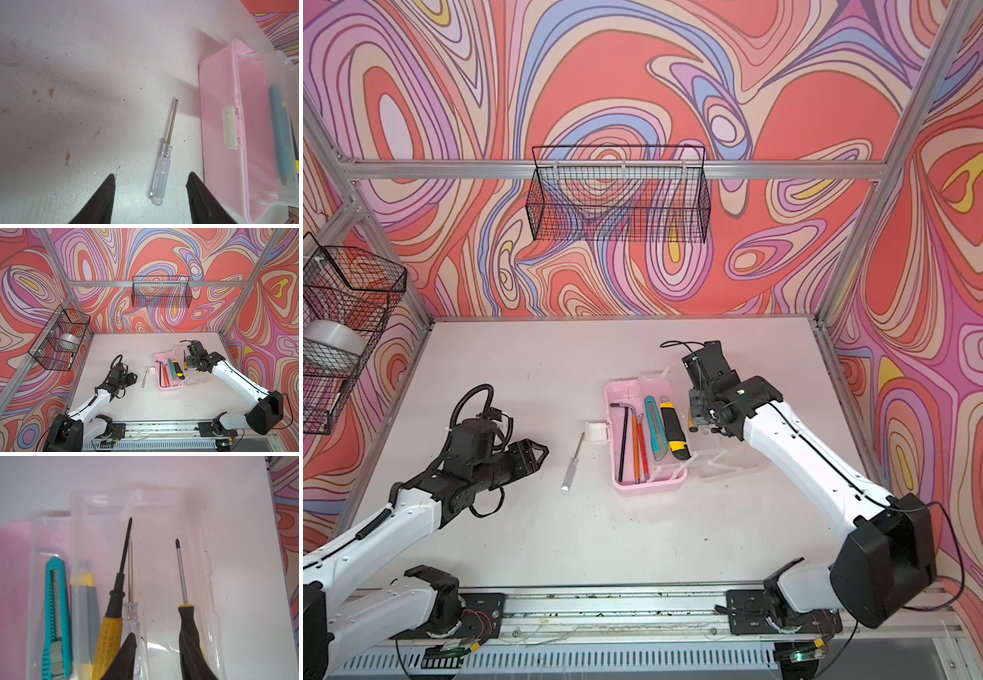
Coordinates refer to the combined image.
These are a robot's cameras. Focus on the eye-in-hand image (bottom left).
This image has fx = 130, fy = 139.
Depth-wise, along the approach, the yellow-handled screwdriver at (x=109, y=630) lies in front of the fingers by 2 centimeters.
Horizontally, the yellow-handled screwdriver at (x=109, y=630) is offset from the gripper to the left.
